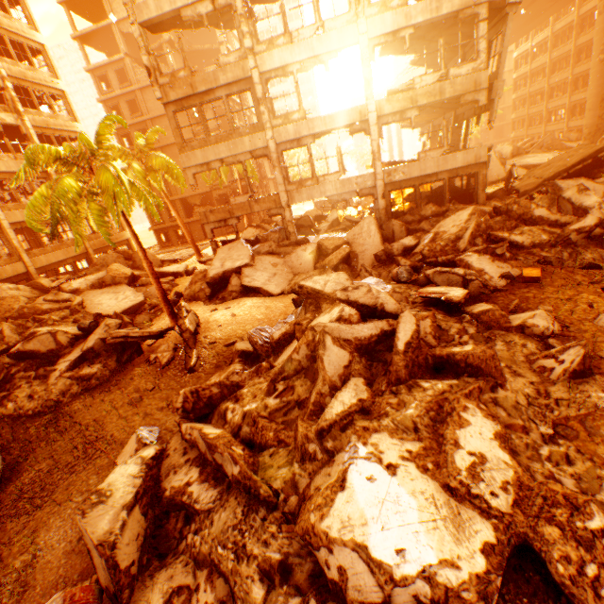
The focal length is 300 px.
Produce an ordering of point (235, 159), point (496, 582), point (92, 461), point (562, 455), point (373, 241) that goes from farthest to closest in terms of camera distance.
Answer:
point (235, 159) → point (373, 241) → point (92, 461) → point (562, 455) → point (496, 582)

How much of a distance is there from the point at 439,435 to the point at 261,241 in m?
14.9

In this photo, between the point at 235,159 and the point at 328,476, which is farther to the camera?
the point at 235,159

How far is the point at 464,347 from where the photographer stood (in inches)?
215

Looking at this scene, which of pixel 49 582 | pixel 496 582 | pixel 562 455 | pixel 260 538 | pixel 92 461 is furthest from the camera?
pixel 92 461

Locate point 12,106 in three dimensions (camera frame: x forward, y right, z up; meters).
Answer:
(20.22, -19.37, 13.11)

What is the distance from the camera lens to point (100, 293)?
18.0 meters

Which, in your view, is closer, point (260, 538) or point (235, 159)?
point (260, 538)

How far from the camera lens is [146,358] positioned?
38.6 feet

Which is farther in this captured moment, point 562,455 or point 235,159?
point 235,159

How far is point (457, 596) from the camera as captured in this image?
2.68 meters

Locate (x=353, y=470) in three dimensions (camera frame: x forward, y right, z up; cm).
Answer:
(366, 62, -204)

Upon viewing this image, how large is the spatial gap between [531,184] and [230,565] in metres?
18.6

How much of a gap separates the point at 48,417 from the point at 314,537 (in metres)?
10.8

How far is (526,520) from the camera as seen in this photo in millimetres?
3219

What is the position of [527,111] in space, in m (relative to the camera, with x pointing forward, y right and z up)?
(48.81, 36.38, 30.74)

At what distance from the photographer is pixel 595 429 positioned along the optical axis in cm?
431

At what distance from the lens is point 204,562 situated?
399 centimetres

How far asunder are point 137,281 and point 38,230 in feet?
23.1

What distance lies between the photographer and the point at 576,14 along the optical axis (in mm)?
36500

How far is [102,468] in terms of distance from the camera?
6.79 metres

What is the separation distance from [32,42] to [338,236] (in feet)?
91.1

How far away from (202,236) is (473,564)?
43358 mm
